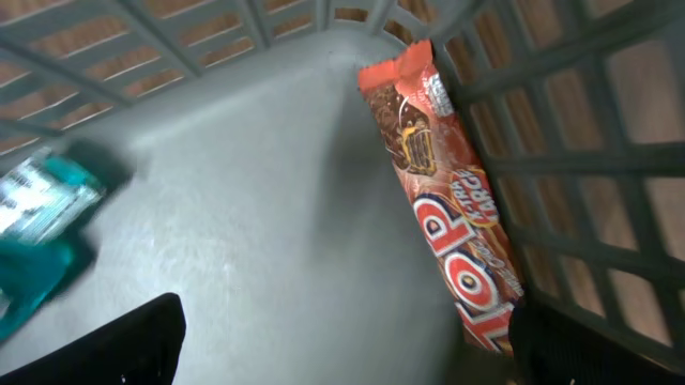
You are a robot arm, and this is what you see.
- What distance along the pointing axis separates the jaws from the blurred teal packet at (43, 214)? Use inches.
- 2.4 in.
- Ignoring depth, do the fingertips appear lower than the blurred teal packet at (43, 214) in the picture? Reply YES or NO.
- YES.
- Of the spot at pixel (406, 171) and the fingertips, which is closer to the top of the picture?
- The spot at pixel (406, 171).
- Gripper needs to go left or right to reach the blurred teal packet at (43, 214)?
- Left.
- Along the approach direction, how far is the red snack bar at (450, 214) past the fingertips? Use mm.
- 80 mm.
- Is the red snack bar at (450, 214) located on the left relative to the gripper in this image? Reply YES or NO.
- NO.
